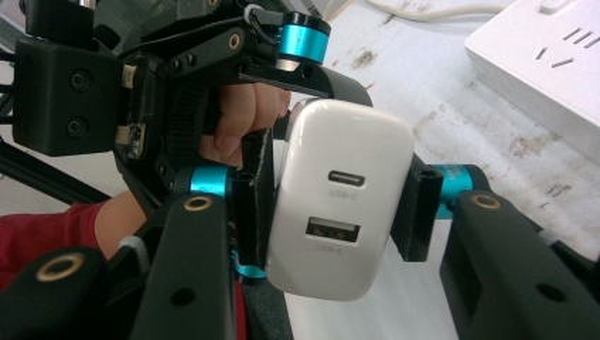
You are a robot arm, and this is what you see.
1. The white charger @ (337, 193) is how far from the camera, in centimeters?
9.1 centimeters
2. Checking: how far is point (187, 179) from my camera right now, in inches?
3.4 inches
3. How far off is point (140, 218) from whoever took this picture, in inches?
11.9 inches
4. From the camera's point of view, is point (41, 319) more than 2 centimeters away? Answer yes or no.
Yes
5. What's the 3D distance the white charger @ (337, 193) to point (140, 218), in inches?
10.8 inches
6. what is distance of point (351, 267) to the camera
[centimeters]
9.5 centimeters
